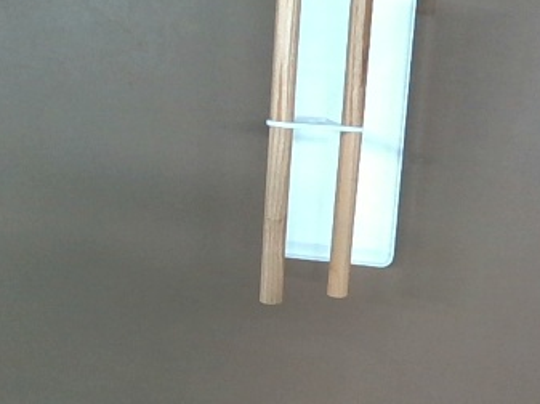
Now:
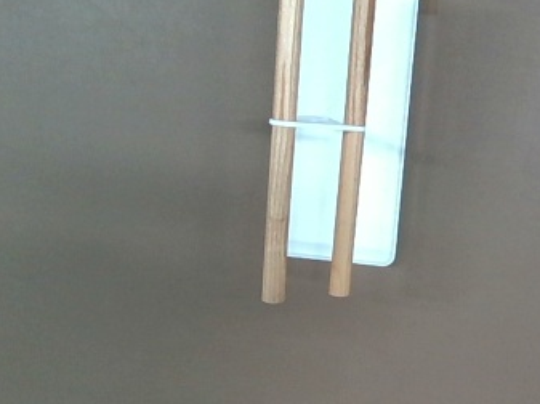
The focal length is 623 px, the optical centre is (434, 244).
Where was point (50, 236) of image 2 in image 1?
[49, 237]
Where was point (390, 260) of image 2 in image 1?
[388, 261]
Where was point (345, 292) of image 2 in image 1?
[343, 293]
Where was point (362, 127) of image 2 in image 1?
[360, 128]
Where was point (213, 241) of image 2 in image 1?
[212, 242]
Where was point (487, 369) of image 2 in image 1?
[486, 370]
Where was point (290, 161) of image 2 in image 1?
[288, 162]
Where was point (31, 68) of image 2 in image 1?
[29, 69]
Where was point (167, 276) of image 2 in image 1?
[165, 277]
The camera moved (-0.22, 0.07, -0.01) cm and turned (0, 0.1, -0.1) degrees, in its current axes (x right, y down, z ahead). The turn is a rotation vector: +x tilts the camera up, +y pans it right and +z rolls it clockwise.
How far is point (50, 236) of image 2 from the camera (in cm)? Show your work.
Same point in image 1: (49, 237)
Lens distortion: small
Without the rotation = (49, 237) rotated by (0, -0.1, 0.1) degrees = (48, 236)
Parallax in x = 48 - 50 = -2 px, too small to triangulate
Depth ≈ 53.9 cm
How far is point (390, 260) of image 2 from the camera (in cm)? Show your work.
Same point in image 1: (388, 261)
Lens distortion: small
Without the rotation = (388, 261) rotated by (0, -0.1, 0.1) degrees = (387, 261)
Parallax in x = 387 - 390 = -3 px, too small to triangulate
Depth ≈ 53.6 cm
